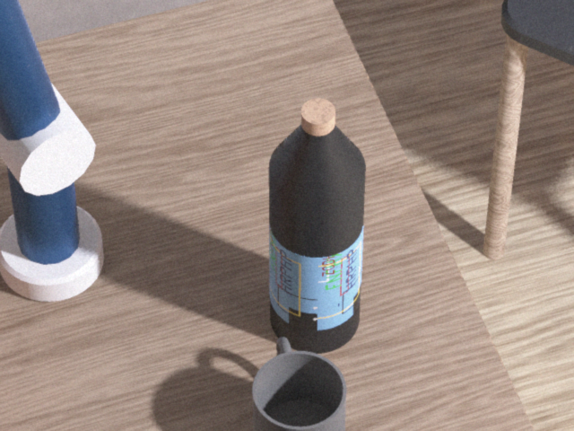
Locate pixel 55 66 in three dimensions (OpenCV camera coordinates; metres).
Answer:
(-0.246, -0.157, 2.604)

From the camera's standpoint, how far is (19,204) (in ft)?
7.672

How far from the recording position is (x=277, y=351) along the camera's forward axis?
7.637 ft

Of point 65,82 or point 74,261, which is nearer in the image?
point 74,261

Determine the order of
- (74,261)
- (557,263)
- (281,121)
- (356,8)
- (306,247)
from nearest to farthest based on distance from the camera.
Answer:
(306,247), (74,261), (281,121), (557,263), (356,8)

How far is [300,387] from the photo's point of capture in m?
2.323

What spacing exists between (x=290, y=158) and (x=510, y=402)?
0.347 meters

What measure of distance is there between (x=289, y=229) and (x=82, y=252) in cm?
26.8

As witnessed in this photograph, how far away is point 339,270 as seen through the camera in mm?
2280

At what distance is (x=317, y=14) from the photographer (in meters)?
2.650

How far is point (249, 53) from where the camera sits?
2.616 metres

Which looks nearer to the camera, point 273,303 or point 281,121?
point 273,303

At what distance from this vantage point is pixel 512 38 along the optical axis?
9.467 feet

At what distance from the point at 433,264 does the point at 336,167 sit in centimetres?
29.4

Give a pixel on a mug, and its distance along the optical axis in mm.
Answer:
(299, 392), 2330 mm

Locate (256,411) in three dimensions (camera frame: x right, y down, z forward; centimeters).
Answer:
(-2.8, 17.9, 224.9)

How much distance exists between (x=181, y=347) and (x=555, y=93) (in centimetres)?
117.0

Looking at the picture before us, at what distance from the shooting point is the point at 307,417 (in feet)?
7.640
